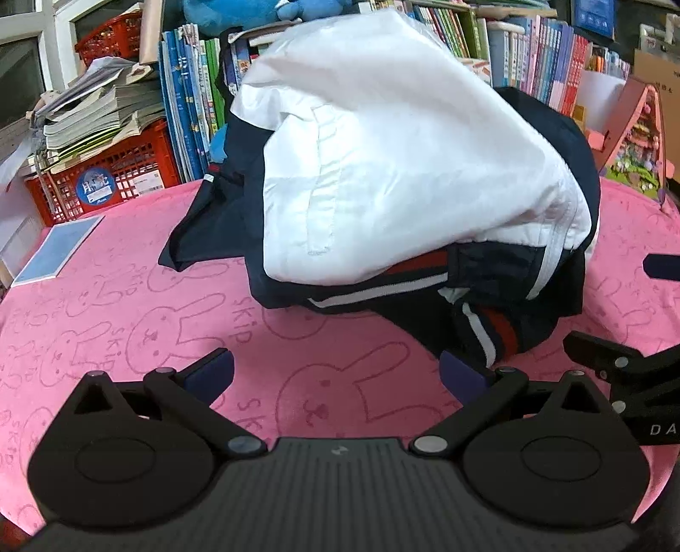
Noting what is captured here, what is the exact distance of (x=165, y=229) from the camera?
1.300 ft

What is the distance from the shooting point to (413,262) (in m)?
0.21

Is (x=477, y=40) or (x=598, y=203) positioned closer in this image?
(x=598, y=203)

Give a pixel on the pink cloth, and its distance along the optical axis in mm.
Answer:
(128,306), 284 mm

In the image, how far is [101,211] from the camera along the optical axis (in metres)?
0.48

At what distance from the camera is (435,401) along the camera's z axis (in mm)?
191

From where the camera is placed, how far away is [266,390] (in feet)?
0.69

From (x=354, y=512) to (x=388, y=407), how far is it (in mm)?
162

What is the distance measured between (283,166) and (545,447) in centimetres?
22.9

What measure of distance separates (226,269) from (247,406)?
6.18 inches

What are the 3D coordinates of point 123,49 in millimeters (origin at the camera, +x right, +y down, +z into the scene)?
(-354, -376, 342)

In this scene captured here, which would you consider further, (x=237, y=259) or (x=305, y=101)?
(x=237, y=259)

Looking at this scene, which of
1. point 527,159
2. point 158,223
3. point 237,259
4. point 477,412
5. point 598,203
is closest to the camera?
point 477,412

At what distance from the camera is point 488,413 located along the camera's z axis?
2.67 inches

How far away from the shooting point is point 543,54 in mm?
437

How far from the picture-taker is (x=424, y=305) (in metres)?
0.24

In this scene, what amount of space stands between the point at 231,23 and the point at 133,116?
0.22 m

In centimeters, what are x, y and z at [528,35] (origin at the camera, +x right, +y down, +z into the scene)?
(36.8, -46.4, 40.3)
